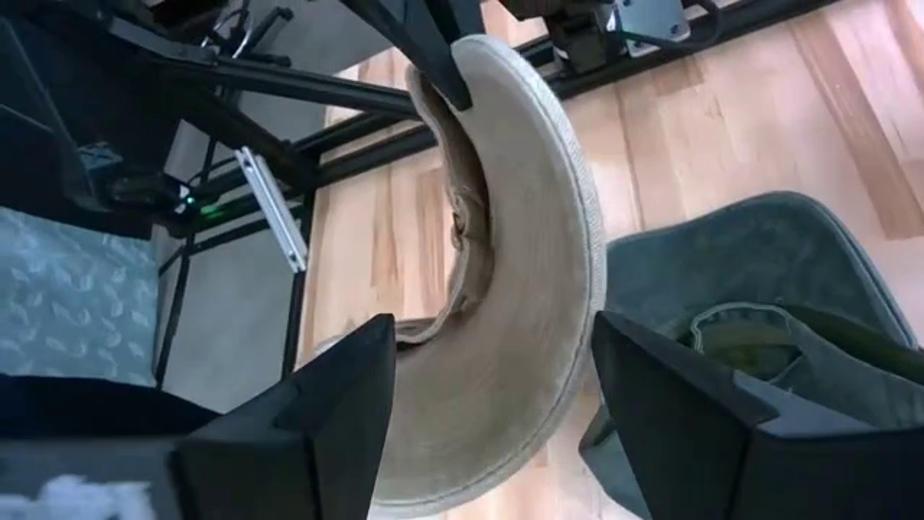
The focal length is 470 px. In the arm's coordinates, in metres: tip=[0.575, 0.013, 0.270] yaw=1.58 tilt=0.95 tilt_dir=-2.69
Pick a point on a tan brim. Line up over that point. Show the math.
Tan brim: pixel (542, 275)
Going straight down, the gripper lands at: (542, 360)
Error right in the picture ~ 0.001 m
Error up in the picture ~ 0.025 m
Picture right, in the arm's axes = (cos(yaw), sin(yaw)) = (cos(1.58), sin(1.58)) = (-0.009, 1.000)
Picture up, in the arm's axes = (-sin(yaw), cos(yaw)) = (-1.000, -0.009)
Move = error right * picture right + error up * picture up = 0.001 * (-0.009, 1.000) + 0.025 * (-1.000, -0.009) = (-0.025, 0.001) m
Goal = tip + move = (0.575, 0.013) + (-0.025, 0.001) = (0.550, 0.014) m
Length of the move = sqrt((-0.025)**2 + 0.001**2) = 0.025 m
Lined up already (within 0.02 m)? 0.025 >= 0.02, so no
